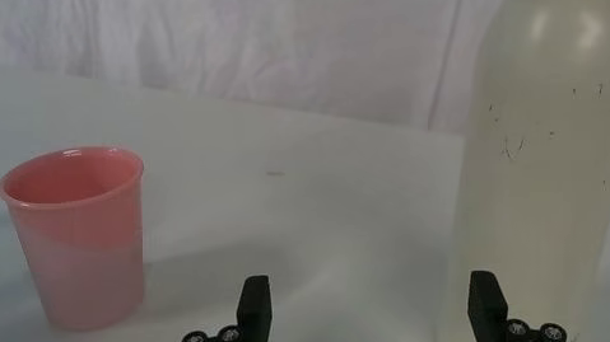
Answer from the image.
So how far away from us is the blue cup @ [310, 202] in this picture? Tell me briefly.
I don't see a blue cup.
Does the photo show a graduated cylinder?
No.
